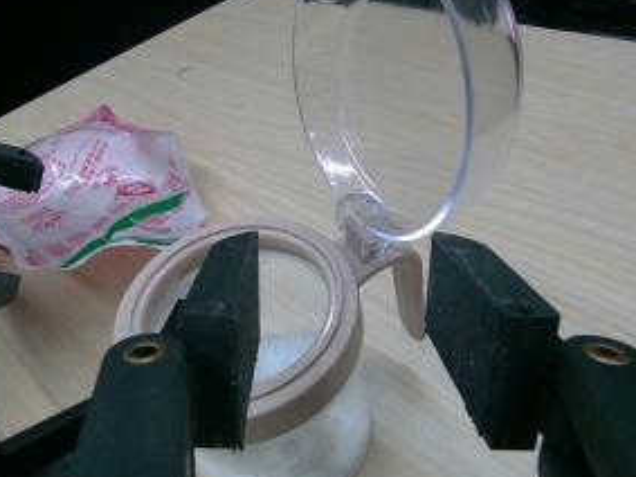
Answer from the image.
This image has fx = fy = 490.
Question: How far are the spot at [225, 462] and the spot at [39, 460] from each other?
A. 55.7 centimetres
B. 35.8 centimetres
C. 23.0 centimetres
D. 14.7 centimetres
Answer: D

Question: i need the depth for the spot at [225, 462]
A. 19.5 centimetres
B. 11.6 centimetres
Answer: A

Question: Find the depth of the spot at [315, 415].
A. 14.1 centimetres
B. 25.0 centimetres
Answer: A

